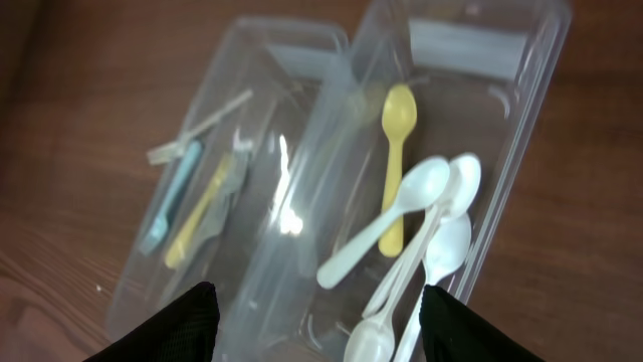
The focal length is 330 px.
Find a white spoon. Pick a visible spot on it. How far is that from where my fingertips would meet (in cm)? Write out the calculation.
Where the fingertips would meet: pixel (317, 300), depth: about 9.5 cm
White spoon: pixel (423, 185), depth: about 27.7 cm
Ahead = object depth - fingertip depth = 27.7 - 9.5 = 18.2 cm
Right of the fingertips: about 8.9 cm
Down from the fingertips: about -3.0 cm
Distance = sqrt(ahead^2 + right^2 + down^2) = sqrt(18.2^2 + 8.9^2 + (-3.0)^2) = 20.5 cm
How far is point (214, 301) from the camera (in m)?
0.09
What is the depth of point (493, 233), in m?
0.27
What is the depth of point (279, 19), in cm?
41.9
